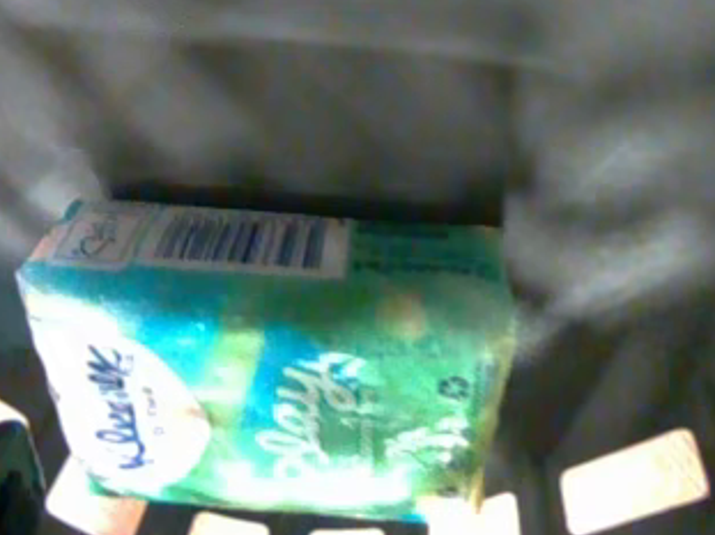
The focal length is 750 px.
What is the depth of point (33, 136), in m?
0.134
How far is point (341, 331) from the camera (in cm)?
11.5
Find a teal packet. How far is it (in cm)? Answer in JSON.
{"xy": [277, 345], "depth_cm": 11.5}
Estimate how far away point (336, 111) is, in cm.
13.1
